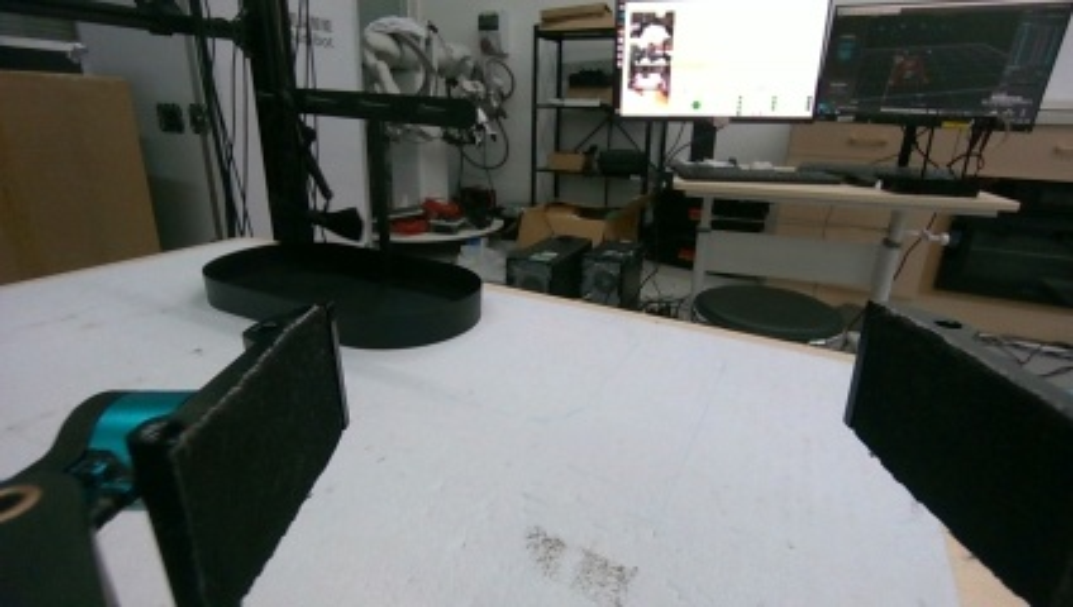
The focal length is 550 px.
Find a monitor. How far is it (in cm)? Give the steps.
Location: (717, 59)
Edges: (616, 60), (821, 60)
Span in the image = 821 - 616 = 205 px
Real span ≈ 59.4 cm
Distance = focal length × real span / span in the image = 550 × 59.4 / 205 = 159.4 cm
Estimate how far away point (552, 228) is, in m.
2.869
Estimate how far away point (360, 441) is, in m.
0.319
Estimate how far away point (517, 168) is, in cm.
355.3
